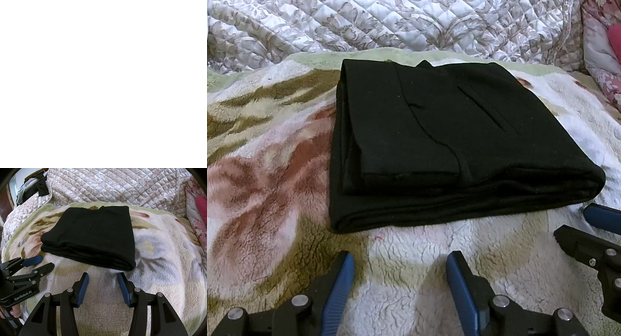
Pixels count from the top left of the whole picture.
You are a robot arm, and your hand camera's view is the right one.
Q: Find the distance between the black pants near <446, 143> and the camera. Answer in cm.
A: I'd estimate 14.0 cm.
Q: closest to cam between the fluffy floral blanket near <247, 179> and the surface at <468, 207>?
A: Closer: the surface at <468, 207>
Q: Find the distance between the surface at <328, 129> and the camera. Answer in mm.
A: The camera is 183 mm from the surface at <328, 129>.
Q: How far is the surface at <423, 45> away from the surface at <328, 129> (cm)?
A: roughly 29.0 cm
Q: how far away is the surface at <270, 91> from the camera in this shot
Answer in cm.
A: About 22.5 cm.
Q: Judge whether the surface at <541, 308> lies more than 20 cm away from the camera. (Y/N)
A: N
